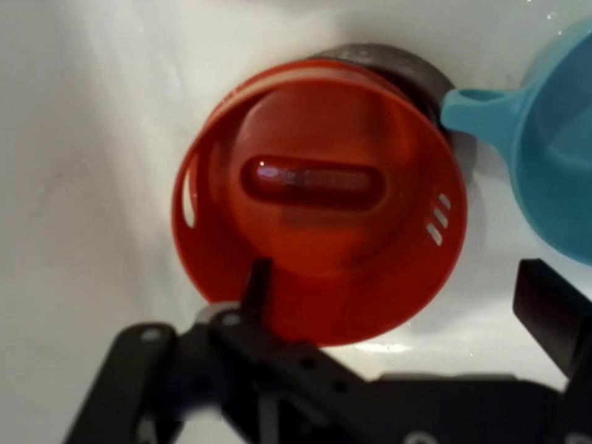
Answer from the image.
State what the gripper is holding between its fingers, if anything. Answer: Nothing is gripped between its fingers.
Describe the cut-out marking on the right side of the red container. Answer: It has a row of three short, slanted parallel slots.
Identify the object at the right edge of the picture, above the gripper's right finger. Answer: It is a light blue plastic cup-like container with a handle or spout sticking out to the left.
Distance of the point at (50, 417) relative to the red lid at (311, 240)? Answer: 0.14 meters
